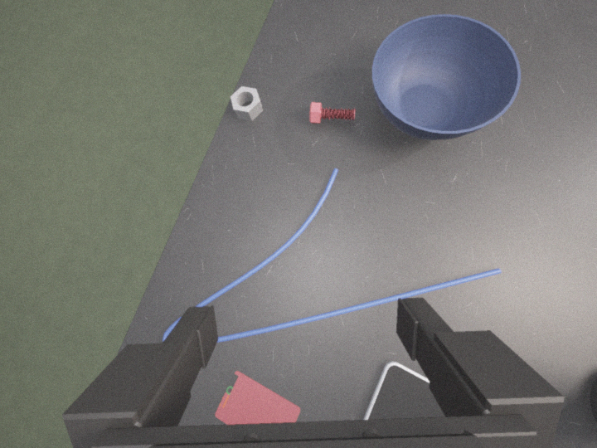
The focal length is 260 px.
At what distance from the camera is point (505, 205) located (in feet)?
1.039

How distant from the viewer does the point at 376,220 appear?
0.328 meters

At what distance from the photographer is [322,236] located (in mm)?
330

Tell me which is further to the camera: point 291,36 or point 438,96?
point 291,36

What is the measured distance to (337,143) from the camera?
357 mm

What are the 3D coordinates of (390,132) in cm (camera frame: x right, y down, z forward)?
(12.7, -12.6, 35.3)

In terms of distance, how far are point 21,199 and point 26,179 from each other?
0.114 metres

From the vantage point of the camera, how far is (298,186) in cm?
34.9

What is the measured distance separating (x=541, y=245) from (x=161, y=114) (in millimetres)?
1649

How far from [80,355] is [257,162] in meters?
1.406

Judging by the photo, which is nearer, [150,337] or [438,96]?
[150,337]

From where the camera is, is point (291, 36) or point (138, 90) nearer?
point (291, 36)

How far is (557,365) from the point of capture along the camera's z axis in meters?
0.275

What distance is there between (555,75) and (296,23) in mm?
377

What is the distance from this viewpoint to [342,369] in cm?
29.4

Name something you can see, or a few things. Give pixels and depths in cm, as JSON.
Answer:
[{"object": "bowl", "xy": [444, 76], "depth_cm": 35.3}, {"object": "nut", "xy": [245, 98], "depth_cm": 37.9}, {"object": "card", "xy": [254, 404], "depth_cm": 29.4}, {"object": "bolt", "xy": [328, 113], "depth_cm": 34.9}]

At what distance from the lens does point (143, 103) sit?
144.1cm

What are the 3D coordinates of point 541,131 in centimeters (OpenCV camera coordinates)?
(31.6, -12.0, 33.3)
